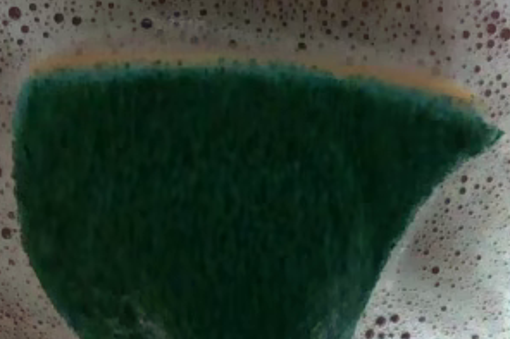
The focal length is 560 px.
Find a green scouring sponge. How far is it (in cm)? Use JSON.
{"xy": [224, 179], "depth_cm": 7.8}
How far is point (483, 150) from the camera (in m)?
0.093
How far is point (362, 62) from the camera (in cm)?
8.9
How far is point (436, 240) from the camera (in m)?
0.096
